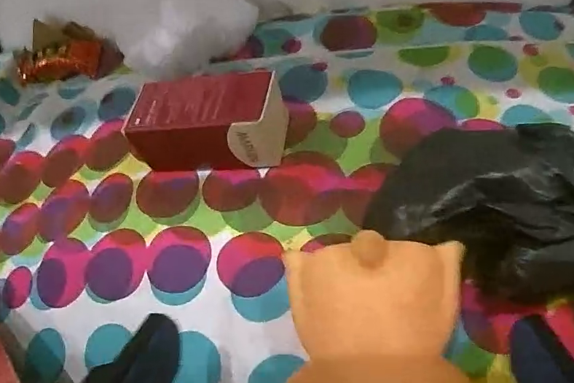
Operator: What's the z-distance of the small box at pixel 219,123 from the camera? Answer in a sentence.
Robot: In camera coordinates, the small box at pixel 219,123 has a depth of 159 millimetres.
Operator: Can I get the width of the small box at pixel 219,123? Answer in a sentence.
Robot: The estimated width of the small box at pixel 219,123 is 38 millimetres.
